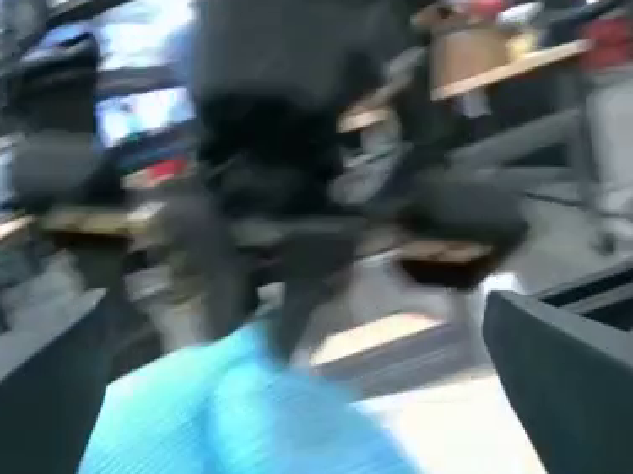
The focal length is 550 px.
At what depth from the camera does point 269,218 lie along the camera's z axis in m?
0.193

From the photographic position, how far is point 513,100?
2.694 meters

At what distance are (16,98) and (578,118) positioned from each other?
8.952 ft

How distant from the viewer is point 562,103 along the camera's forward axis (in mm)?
2683

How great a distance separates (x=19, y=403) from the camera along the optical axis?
6.9 cm

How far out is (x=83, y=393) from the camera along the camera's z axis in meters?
0.087

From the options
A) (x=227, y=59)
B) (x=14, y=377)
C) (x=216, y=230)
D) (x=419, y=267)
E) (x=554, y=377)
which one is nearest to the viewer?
(x=14, y=377)

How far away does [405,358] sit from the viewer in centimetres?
58.4

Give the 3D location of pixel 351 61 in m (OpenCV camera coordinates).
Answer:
(0.010, -0.050, 0.158)

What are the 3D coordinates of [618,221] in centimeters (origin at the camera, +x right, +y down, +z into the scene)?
(149.4, -7.7, 288.1)

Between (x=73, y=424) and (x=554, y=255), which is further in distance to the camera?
(x=554, y=255)

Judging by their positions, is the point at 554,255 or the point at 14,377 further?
the point at 554,255

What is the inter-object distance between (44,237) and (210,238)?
0.070m

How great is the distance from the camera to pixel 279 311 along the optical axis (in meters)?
0.186

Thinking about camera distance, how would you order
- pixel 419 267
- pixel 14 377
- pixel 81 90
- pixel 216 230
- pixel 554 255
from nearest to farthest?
1. pixel 14 377
2. pixel 216 230
3. pixel 419 267
4. pixel 81 90
5. pixel 554 255

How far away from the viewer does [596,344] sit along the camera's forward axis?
0.280 feet

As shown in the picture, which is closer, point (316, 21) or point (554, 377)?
point (554, 377)

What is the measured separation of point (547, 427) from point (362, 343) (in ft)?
1.677

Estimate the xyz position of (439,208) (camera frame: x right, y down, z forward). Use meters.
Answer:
(0.042, -0.010, 0.196)

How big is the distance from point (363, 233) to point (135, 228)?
8.4cm

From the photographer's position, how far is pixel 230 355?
0.575 ft

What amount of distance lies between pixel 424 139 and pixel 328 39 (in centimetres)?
38.3

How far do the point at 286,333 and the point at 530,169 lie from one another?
3.191 meters
